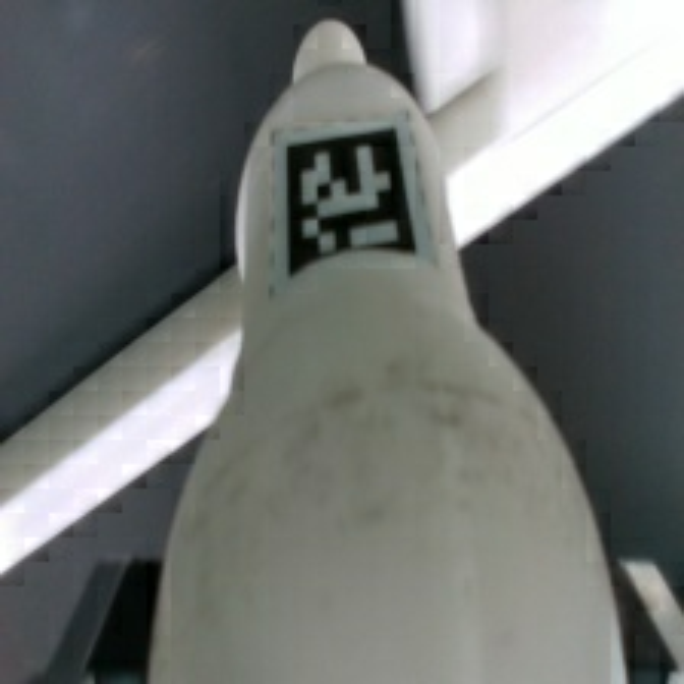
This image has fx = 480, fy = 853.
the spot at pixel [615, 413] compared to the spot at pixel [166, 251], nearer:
spot at pixel [166, 251]
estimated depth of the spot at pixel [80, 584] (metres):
0.289
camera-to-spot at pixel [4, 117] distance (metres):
0.186
